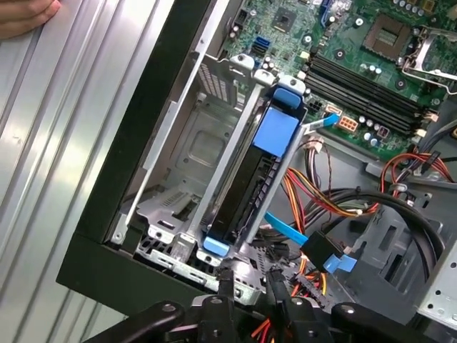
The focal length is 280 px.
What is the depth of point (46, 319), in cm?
35.5
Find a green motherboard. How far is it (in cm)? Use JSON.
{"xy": [297, 28], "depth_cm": 30.7}
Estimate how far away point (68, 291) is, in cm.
35.2
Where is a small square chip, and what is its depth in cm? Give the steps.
Pixel: (284, 17)
Endpoints: (275, 15), (292, 24)
Span in pixels = √((292 − 275)² + (24 − 15)²) = 19 px
True span ≈ 2.1 cm
Depth = focal length × true span / span in pixels = 280 × 2.1 / 19 = 30.9 cm
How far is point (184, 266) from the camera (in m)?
0.175
